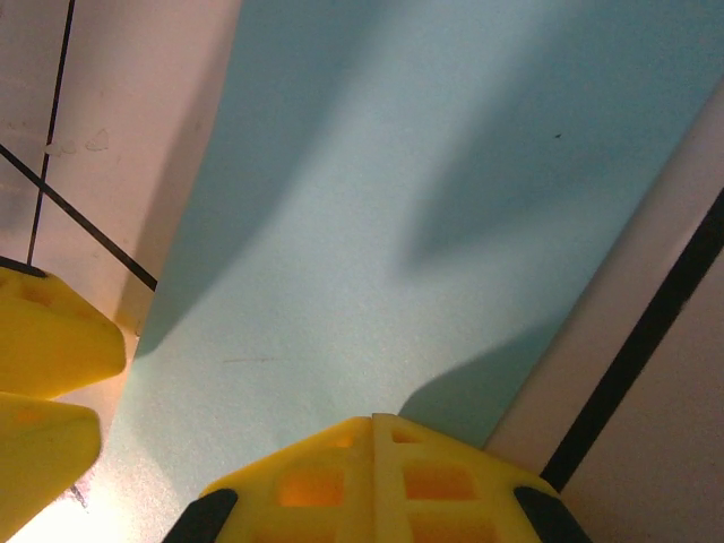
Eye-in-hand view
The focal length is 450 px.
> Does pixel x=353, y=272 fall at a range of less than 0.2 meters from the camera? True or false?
True.
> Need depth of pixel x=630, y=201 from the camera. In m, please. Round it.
About 0.07 meters.
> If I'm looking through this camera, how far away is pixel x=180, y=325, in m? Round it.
About 0.13 meters.
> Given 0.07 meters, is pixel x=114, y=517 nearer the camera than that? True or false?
False.
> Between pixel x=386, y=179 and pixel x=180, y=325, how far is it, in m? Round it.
About 0.08 meters.
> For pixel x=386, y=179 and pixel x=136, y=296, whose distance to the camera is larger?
Pixel x=136, y=296.
